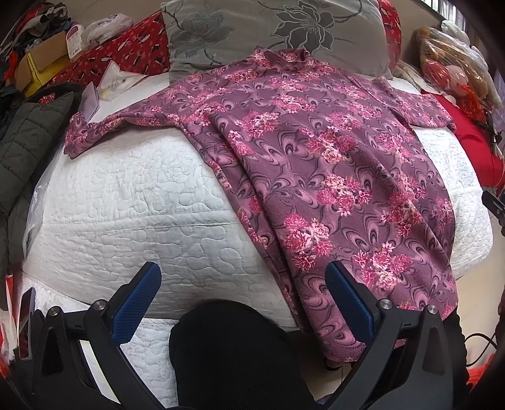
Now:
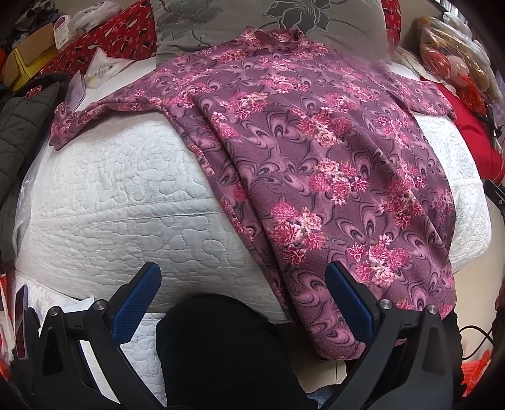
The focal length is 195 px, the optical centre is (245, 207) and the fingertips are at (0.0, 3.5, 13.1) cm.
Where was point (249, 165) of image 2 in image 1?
[264, 180]
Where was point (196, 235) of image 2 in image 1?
[214, 244]
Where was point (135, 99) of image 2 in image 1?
[153, 114]
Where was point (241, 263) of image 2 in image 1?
[254, 270]
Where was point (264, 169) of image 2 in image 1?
[277, 184]
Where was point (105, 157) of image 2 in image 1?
[124, 168]
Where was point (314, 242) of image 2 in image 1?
[322, 249]
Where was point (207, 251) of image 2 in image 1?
[223, 258]
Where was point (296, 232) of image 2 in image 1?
[306, 240]
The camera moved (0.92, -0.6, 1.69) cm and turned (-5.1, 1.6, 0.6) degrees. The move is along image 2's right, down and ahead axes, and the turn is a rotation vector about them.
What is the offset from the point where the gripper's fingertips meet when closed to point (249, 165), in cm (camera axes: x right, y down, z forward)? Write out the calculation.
In image 1: (264, 180)
Lens distortion: small
With the camera's turn undone = (264, 180) rotated by (5.1, -1.6, -0.6) degrees = (258, 162)
Shift in x = 258 - 249 = 9 px, too small to triangulate
Depth by eye ≈ 17.5 cm
Right of the camera = (x - centre x) · depth / focal length = (249 - 245) · 17.5 / 195 = 0.4 cm
Down from the camera = (y - centre y) · depth / focal length = (165 - 207) · 17.5 / 195 = -3.8 cm
Offset = (right, down, depth) - fingertips = (0.4, -3.8, 17.5) - (0.0, 3.5, 13.1) = (0.4, -7.3, 4.4) cm
Between the fingers? no
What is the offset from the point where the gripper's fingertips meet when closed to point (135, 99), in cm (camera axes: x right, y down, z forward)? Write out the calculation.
In image 1: (153, 114)
Lens distortion: too large to triangulate
Depth by eye ≈ 22.0 cm
Right of the camera ≈ -16.3 cm
Down from the camera ≈ -16.0 cm
Offset = (right, down, depth) - fingertips = (-16.3, -16.0, 22.0) - (0.0, 3.5, 13.1) = (-16.3, -19.5, 8.9) cm
Between the fingers? no
